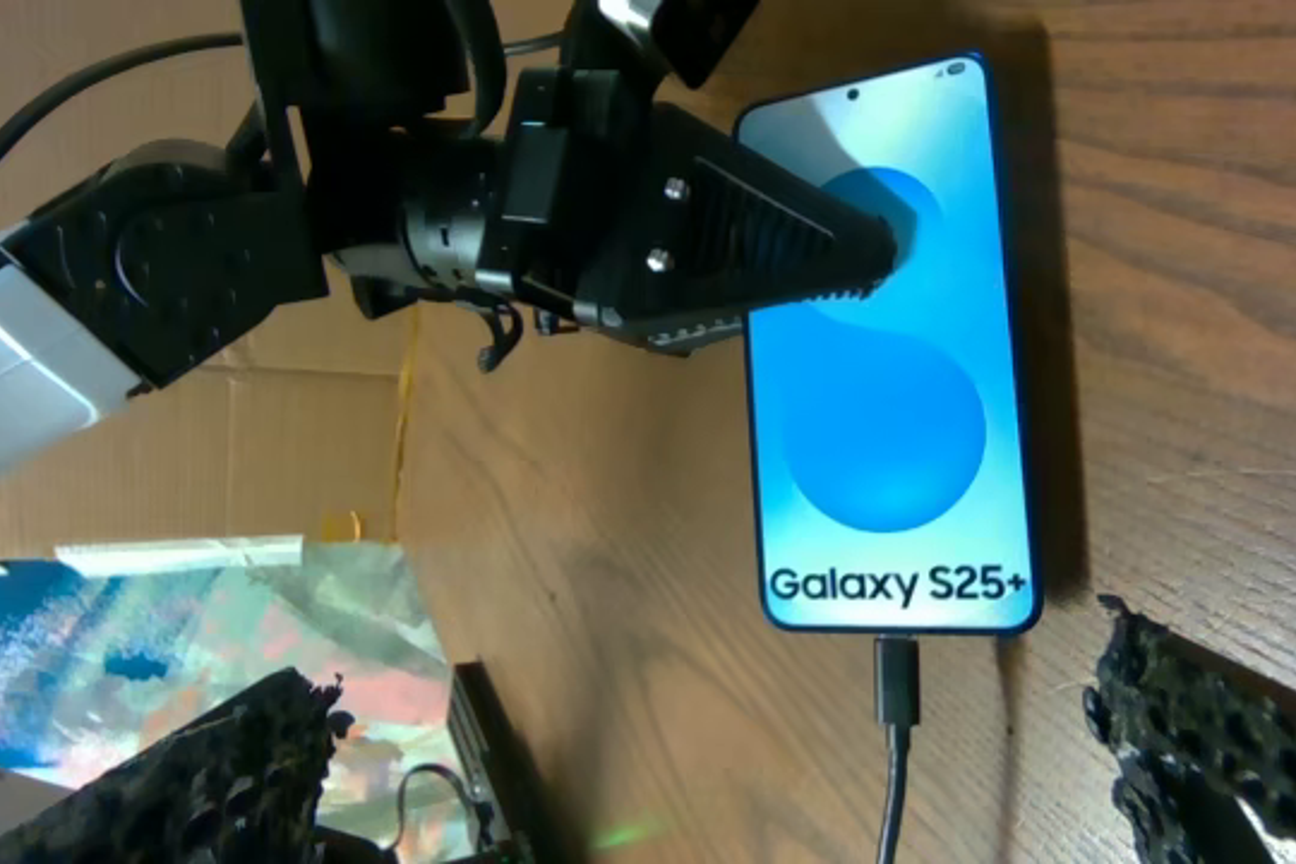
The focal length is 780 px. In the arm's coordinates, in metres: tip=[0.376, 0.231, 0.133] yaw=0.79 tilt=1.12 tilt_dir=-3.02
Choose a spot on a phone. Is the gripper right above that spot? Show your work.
Phone: pixel (896, 543)
Where the gripper would land: (1239, 645)
Error right in the picture ≈ -0.063 m
Error up in the picture ≈ 0.022 m
Picture right, in the arm's axes = (cos(yaw), sin(yaw)) = (cos(0.79), sin(0.79)) = (0.704, 0.710)
Picture up, in the arm's axes = (-sin(yaw), cos(yaw)) = (-0.710, 0.704)
Move = error right × picture right + error up × picture up = -0.063 × (0.704, 0.710) + 0.022 × (-0.710, 0.704) = (-0.060, -0.029) m
Target = tip + move = (0.376, 0.231) + (-0.060, -0.029) = (0.316, 0.202) m
Distance to move = √((-0.060)² + (-0.029)²) = 0.067 m
Lined up (within 0.02 m)? 0.067 ≥ 0.02, so no
